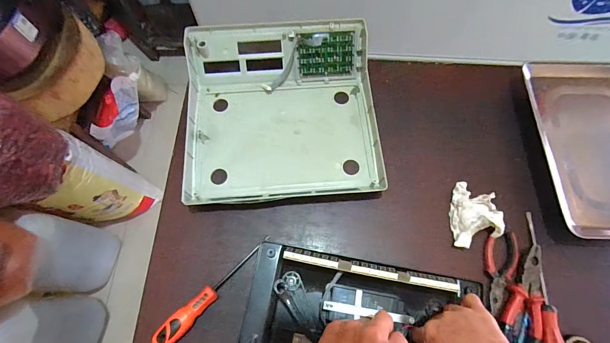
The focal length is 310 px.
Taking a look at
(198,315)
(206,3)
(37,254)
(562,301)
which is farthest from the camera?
(206,3)

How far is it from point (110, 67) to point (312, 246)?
114.8cm

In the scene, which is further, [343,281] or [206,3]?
[206,3]

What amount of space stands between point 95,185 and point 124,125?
464mm

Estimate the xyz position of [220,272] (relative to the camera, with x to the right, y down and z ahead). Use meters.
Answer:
(-0.138, 0.164, 0.508)

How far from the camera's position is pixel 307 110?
61.8 centimetres

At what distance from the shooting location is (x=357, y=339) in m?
0.311

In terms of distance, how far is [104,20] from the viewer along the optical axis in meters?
1.674

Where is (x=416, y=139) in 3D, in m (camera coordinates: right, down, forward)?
(0.223, -0.064, 0.626)

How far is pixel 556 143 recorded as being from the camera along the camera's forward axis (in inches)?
22.31

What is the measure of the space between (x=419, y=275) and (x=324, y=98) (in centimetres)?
36.7

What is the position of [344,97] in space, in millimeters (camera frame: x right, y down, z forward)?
(80, -148, 627)

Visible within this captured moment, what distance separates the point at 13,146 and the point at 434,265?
0.984 m

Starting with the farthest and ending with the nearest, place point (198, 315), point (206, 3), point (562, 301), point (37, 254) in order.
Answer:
point (206, 3) → point (37, 254) → point (562, 301) → point (198, 315)

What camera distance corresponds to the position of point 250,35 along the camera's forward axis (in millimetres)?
621

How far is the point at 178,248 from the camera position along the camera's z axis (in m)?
0.524

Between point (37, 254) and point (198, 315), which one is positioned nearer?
point (198, 315)

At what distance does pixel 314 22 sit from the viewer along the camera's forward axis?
1.998 ft

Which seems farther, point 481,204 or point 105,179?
point 105,179

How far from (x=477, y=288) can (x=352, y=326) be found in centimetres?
24.1

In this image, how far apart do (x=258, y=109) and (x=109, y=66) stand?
921mm

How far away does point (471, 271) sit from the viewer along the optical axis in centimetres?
50.7

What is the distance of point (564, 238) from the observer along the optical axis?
529 mm
